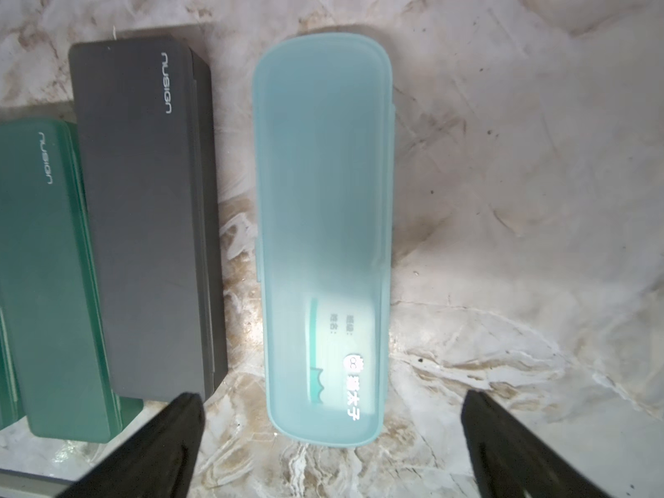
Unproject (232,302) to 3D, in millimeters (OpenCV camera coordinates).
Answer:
(-67, 34, 190)

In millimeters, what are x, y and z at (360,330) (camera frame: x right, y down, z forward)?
(17, 43, 160)

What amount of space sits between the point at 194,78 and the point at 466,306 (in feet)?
0.632

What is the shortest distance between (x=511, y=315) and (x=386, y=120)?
4.97 inches

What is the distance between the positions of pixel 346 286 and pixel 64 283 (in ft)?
0.574

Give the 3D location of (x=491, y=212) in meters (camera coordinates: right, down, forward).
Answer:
(0.089, -0.019, 0.155)

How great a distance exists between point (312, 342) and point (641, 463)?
20.7 cm

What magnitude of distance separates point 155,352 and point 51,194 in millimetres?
106

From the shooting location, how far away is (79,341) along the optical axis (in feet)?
0.591

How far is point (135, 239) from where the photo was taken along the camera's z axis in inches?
6.35

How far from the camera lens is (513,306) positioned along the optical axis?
162mm

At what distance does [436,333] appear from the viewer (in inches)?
6.76

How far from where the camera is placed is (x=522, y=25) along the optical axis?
0.457 ft

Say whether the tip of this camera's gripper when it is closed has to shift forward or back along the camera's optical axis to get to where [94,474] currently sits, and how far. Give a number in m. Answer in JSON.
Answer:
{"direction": "back", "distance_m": 0.032}

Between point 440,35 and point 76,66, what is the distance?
195 millimetres

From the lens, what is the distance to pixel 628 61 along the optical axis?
0.443 feet

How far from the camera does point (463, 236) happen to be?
16.0cm

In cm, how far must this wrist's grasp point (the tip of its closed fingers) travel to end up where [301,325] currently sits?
7.3

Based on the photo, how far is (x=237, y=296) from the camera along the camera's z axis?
18.9 cm

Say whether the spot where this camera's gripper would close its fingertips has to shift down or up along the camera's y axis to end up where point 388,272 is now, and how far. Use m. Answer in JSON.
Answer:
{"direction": "up", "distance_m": 0.038}

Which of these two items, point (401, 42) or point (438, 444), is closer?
point (401, 42)

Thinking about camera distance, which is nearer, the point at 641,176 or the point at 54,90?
the point at 641,176

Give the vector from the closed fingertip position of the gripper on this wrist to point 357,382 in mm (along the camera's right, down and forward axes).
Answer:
(14, 23, 70)

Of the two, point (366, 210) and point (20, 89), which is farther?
point (20, 89)

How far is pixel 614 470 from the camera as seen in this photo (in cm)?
16.8
